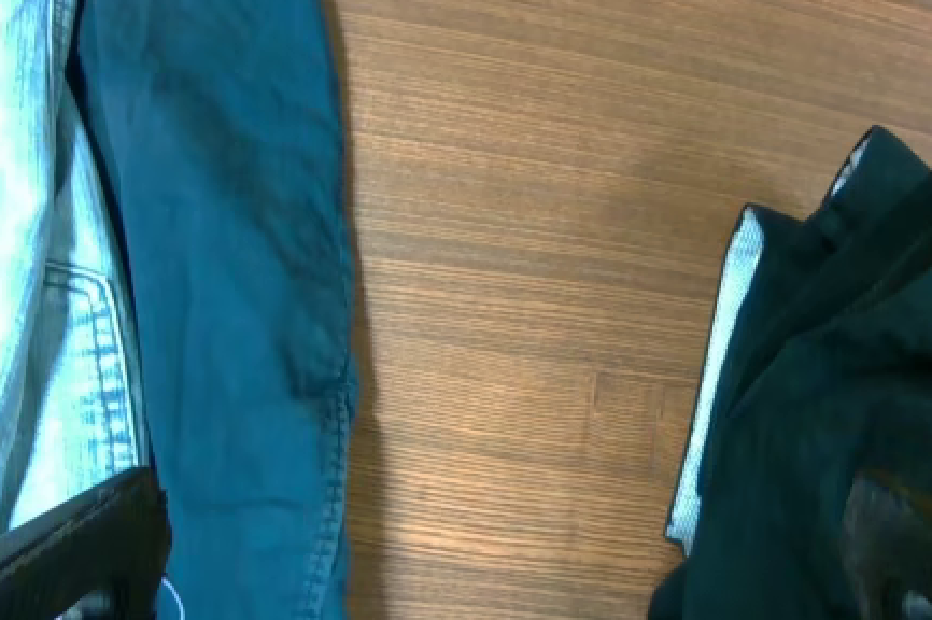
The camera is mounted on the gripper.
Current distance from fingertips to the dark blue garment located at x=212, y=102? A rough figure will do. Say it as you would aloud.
Eleven inches.
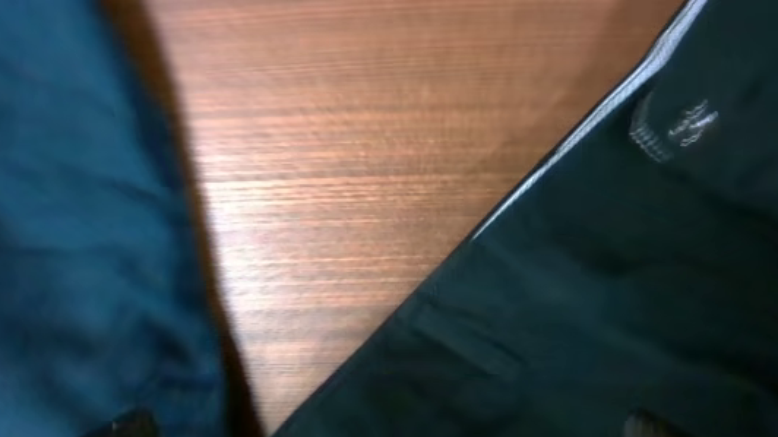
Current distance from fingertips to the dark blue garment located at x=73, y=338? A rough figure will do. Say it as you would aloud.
Five inches.
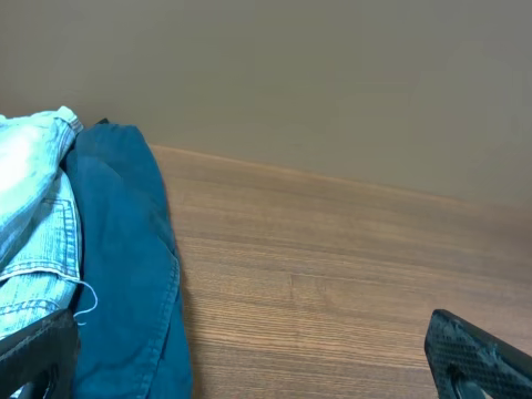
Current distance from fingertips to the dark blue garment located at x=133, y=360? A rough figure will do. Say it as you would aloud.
Six inches.
